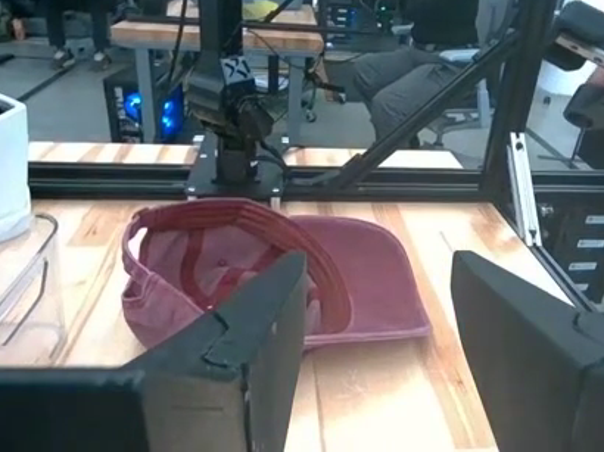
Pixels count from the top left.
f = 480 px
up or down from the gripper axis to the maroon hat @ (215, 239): down
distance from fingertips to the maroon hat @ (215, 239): 40.8 cm
